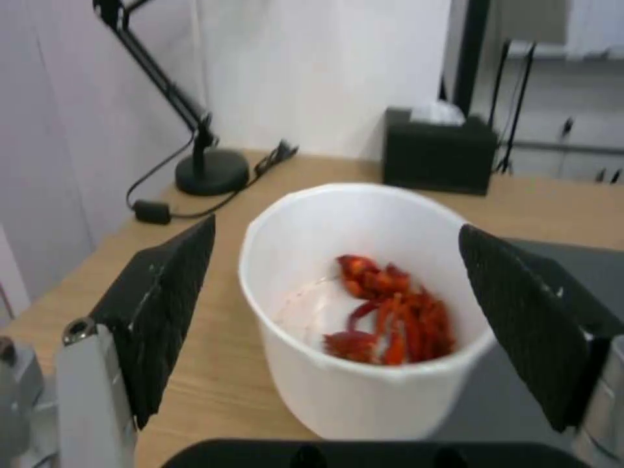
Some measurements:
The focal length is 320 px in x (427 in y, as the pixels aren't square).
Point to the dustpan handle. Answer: Not in this picture
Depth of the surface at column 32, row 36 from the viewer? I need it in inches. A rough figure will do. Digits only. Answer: 28
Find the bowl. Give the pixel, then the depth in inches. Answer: column 368, row 305, 14 inches
